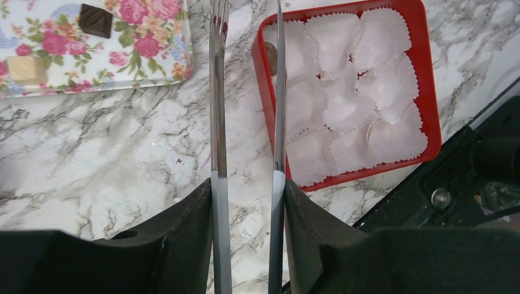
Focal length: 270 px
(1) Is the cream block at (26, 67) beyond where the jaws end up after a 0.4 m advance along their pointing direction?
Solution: nope
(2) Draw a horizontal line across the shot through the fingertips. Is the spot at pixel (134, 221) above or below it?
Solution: below
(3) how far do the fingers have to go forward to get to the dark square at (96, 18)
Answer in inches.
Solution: 7.7 in
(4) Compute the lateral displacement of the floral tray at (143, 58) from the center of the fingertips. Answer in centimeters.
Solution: 12.2 cm left
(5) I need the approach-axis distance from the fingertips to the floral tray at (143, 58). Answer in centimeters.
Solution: 18.3 cm
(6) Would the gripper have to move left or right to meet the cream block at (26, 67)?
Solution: left
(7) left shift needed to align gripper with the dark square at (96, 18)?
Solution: yep
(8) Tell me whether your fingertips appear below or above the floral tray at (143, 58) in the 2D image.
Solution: below
